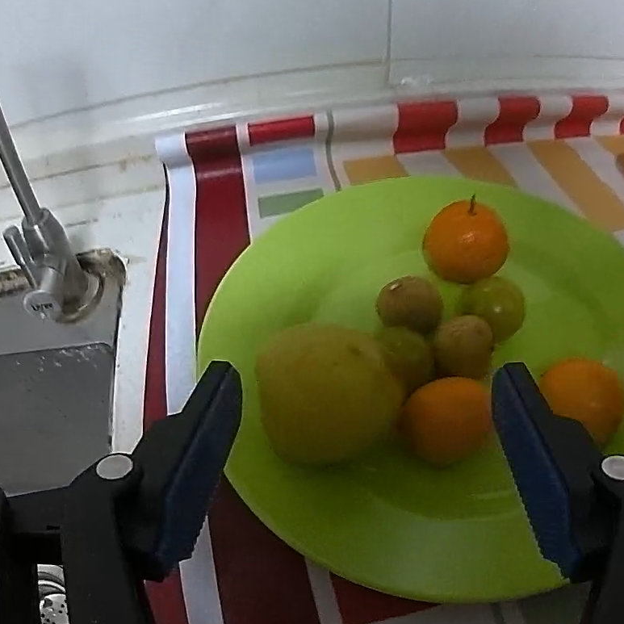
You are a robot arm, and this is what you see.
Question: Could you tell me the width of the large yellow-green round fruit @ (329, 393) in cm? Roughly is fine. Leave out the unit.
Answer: 5

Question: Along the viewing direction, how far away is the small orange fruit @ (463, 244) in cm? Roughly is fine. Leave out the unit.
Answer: 23

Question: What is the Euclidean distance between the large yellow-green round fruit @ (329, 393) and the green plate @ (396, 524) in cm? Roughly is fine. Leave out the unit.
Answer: 5

